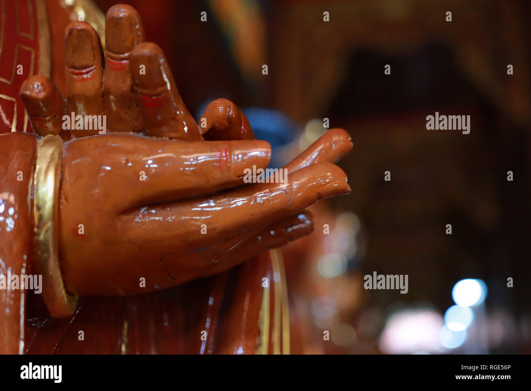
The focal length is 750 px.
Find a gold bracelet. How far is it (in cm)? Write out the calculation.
Position in the image: (49, 227)
Edge pixels: (44, 138), (56, 316)
Apparent span = √((56 - 44)² + (316 - 138)²) = 178 px
True span ≈ 8.0 cm
Distance from the camera = focal length × true span / apparent span = 750 × 8.0 / 178 = 33.7 cm
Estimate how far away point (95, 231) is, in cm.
33.6
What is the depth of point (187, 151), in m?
0.338
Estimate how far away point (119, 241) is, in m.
0.337
